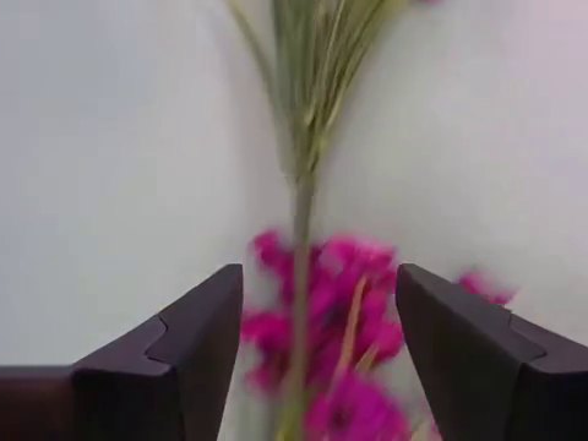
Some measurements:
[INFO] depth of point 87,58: 23.4 cm.
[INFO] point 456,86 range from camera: 21.4 cm.
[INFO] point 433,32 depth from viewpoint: 21.9 cm.
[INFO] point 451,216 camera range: 20.6 cm.
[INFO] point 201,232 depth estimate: 21.5 cm.
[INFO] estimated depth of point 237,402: 20.2 cm.
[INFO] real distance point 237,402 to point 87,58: 21.3 cm.
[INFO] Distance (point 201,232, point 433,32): 16.8 cm.
